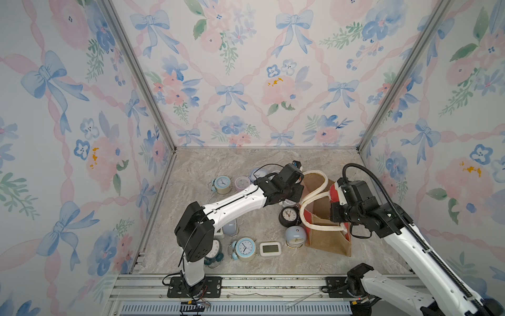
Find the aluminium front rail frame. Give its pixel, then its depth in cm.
(242, 289), 76.4 cm
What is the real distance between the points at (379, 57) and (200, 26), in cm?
76.7
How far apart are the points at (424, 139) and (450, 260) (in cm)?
45.4
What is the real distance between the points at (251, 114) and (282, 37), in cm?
39.8
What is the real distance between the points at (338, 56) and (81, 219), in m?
1.134
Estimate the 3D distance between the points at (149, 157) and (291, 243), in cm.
82.3
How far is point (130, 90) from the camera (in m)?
0.872
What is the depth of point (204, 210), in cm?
48.2
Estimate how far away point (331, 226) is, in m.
0.664
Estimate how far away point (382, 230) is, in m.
0.479
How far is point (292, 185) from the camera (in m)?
0.648
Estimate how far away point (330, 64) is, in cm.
89.2
